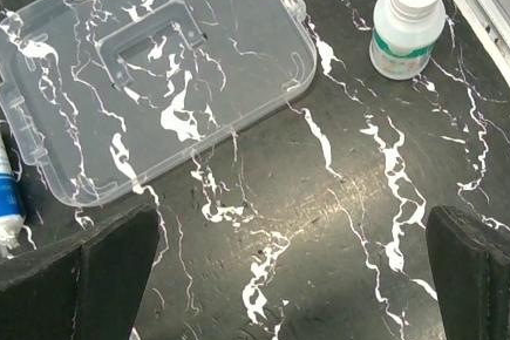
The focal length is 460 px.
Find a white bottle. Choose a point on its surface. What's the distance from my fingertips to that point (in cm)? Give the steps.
Where the fingertips would meet: at (291, 213), depth ≈ 14.9 cm
White bottle: at (410, 11), depth ≈ 26.5 cm
Forward = object depth - fingertip depth = 26.5 - 14.9 = 11.6 cm
Right of the fingertips ≈ 6.3 cm
Down from the fingertips ≈ -10.3 cm
Distance = √(forward² + right² + down²) = √(11.6² + 6.3² + (-10.3)²) = 16.7 cm
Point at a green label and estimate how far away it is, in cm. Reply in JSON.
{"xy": [426, 51], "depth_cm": 31.0}
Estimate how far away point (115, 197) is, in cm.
35.0
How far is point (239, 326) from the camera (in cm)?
33.1
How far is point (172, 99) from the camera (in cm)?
36.4
